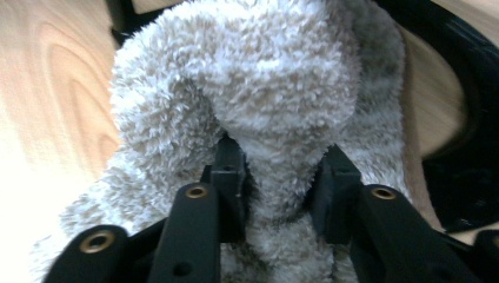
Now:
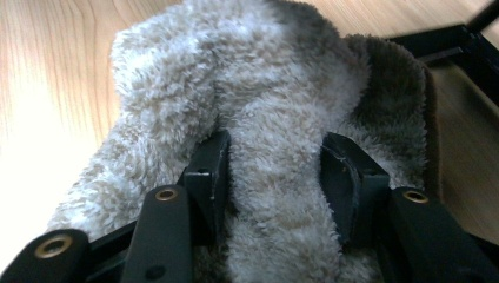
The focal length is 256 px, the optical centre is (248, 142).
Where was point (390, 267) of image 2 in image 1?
on the gripper
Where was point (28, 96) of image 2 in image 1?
out of view
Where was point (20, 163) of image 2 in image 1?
out of view
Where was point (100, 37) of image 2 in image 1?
[30, 21]
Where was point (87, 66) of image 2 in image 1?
[21, 40]
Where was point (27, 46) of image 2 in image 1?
out of view
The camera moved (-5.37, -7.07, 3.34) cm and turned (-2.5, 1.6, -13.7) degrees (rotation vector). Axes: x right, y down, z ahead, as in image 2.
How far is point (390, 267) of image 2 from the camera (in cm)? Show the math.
Same point in image 1: it moves with the camera, so can't triangulate
Depth: about 6.6 cm
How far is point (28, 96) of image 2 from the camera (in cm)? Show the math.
Same point in image 1: out of view, so can't triangulate
Depth: about 11.3 cm
